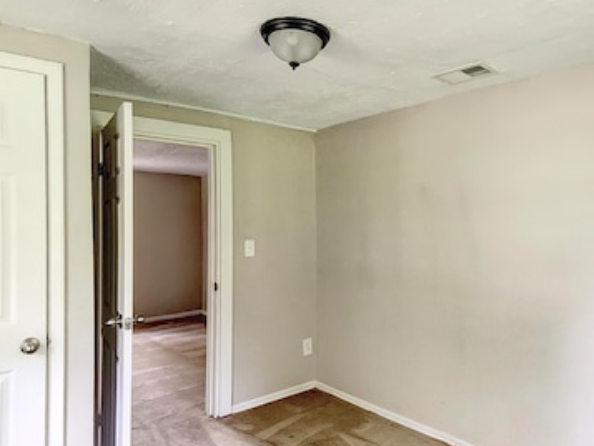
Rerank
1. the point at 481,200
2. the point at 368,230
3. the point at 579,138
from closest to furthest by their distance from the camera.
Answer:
the point at 579,138
the point at 481,200
the point at 368,230

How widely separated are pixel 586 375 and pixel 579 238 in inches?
26.6

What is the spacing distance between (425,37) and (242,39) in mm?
762

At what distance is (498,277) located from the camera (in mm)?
2511

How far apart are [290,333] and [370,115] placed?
1775mm

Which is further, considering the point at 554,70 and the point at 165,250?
the point at 165,250

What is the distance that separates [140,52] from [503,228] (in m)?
2.08

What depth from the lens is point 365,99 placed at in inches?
111

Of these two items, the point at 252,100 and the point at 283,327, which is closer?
the point at 252,100

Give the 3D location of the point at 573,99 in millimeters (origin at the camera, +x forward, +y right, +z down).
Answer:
(2220, 1379, -612)

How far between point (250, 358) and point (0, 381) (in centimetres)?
180

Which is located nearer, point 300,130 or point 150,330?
point 300,130

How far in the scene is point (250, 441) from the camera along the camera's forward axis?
9.08 ft

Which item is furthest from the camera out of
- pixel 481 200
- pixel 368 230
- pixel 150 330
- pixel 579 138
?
pixel 150 330

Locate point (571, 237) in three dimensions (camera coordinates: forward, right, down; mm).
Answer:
(2212, 1386, 76)

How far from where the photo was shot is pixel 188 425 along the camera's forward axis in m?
3.02

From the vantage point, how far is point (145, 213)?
21.7ft

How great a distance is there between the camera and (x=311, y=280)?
370 centimetres

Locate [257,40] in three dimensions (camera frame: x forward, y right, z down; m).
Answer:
(1.95, -0.16, -0.76)

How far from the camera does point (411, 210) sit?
2983 millimetres

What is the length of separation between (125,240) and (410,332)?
1.91 m

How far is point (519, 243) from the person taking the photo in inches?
95.2

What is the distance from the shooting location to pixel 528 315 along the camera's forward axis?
2.36 meters
